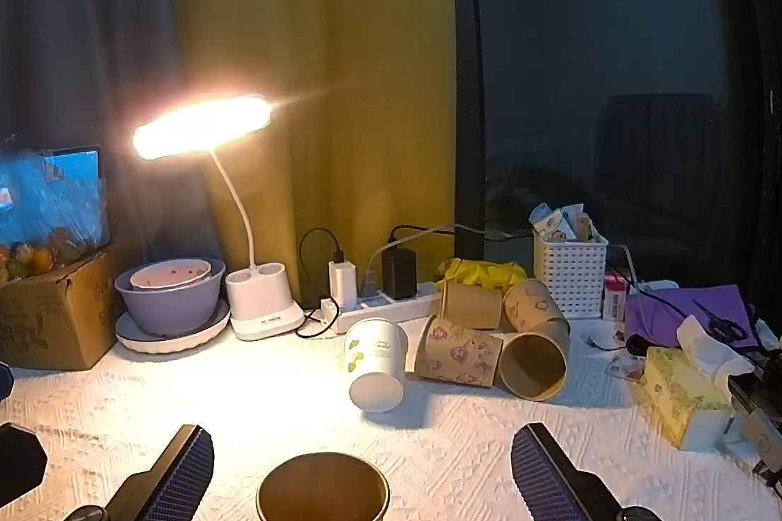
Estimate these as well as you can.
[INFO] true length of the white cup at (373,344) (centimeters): 9.8
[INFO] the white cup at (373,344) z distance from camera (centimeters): 43.4
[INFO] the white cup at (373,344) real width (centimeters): 6.1
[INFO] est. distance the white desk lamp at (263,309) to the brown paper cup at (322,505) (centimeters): 40.6
